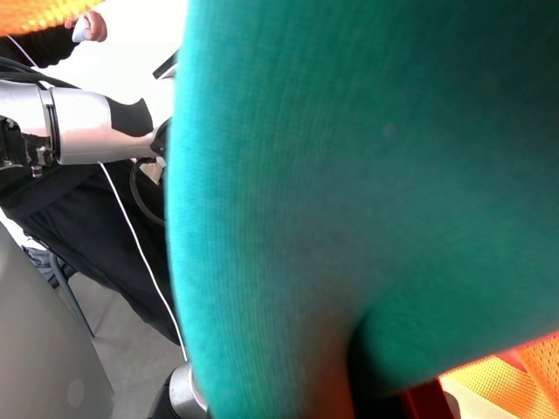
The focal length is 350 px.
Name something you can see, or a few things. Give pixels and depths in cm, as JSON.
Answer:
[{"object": "teal strap", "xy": [349, 201], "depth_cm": 5.6}]

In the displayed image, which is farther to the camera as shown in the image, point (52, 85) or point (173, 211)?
point (52, 85)

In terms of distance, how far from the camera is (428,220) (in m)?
0.057

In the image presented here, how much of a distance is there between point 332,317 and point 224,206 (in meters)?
0.028

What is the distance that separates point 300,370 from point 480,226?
0.129 ft

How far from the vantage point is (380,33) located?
0.152 feet

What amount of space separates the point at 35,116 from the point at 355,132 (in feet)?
1.074

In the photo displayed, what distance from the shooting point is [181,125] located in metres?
0.050

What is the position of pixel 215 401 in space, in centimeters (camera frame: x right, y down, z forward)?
(-1.1, 3.4, 6.1)

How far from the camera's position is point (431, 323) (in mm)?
63

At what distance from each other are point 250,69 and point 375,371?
59 mm

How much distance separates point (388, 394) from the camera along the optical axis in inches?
2.67

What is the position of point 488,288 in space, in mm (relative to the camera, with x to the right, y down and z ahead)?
(37, 14, 60)

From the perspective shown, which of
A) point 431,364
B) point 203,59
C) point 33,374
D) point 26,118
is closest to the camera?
point 203,59

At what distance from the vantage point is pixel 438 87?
5.0 cm

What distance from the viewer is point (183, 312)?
5.9 centimetres

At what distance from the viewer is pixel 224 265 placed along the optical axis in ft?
0.175

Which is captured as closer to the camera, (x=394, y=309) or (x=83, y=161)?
(x=394, y=309)
